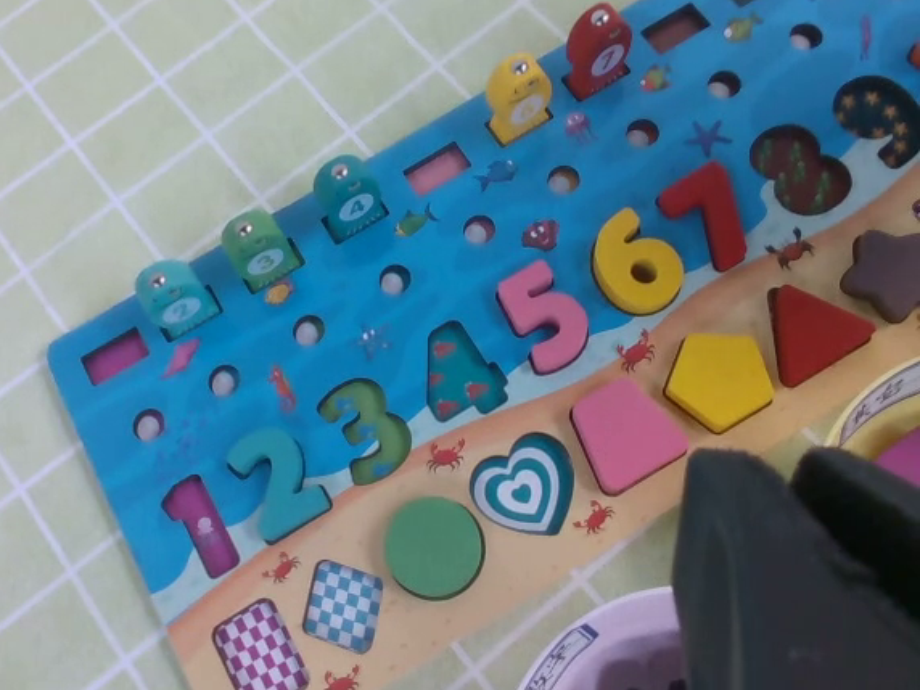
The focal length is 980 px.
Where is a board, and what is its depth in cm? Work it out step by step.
Position in the image: (343, 415)
Edges: (443, 116), (671, 506)
Apparent size = √((671 − 443)² + (506 − 116)²) = 452 px
Physical size ≈ 18.0 cm
Depth = focal length × physical size / apparent size = 980 × 18.0 / 452 = 39.0 cm
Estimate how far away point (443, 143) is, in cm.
40.1
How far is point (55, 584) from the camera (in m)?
0.365
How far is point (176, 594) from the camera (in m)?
0.351
